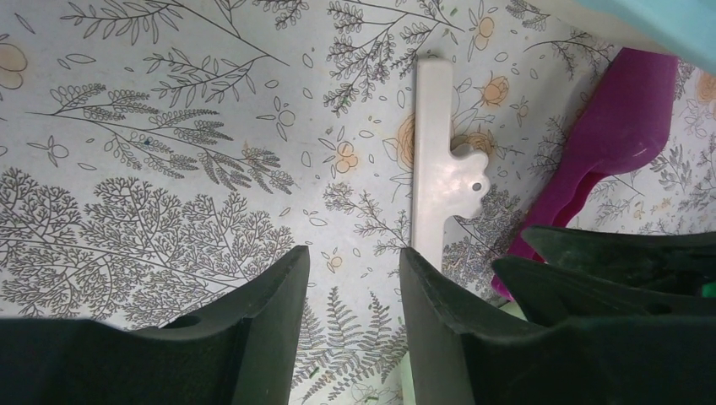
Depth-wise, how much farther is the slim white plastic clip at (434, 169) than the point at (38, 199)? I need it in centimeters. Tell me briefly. The slim white plastic clip at (434, 169) is 6.2 cm farther back.
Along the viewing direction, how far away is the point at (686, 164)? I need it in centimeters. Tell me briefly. Roughly 34.8 cm.
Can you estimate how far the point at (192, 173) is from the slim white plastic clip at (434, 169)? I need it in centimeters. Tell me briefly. About 13.2 cm apart.
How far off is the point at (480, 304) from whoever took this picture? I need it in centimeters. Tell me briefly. About 8.8 cm.
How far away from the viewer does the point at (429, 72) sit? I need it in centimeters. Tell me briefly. Roughly 19.3 cm from the viewpoint.
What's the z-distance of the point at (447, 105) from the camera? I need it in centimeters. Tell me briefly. Depth: 20.2 cm.
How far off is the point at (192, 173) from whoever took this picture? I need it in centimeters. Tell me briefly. 17.4 cm.
